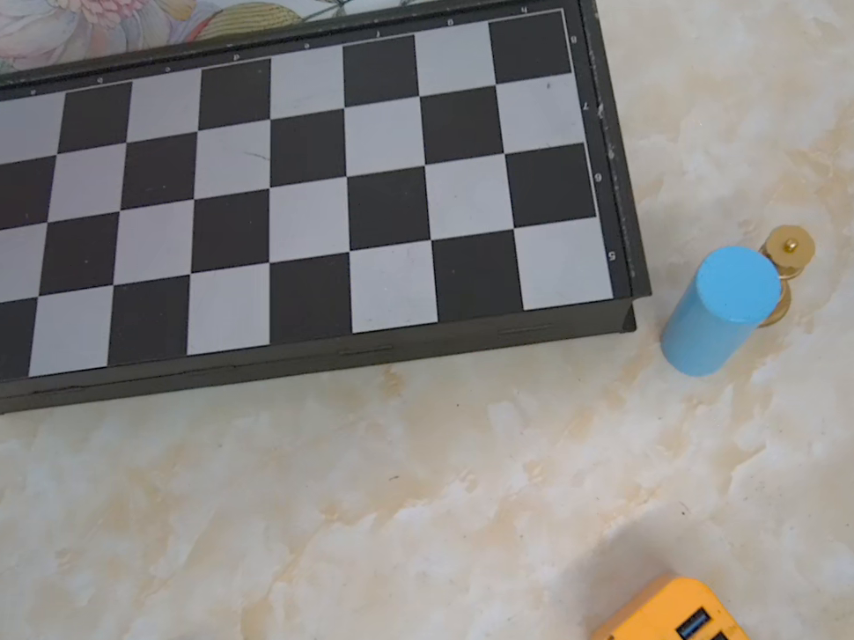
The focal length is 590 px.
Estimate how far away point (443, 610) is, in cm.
24.8
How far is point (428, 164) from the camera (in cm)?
26.4
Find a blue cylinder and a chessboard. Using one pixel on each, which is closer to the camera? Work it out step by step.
Blue cylinder: at (732, 298), depth ~ 21.2 cm
Chessboard: at (344, 192), depth ~ 26.5 cm
Depths: 21.2 < 26.5
Closer to the camera: blue cylinder
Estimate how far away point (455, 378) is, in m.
0.275
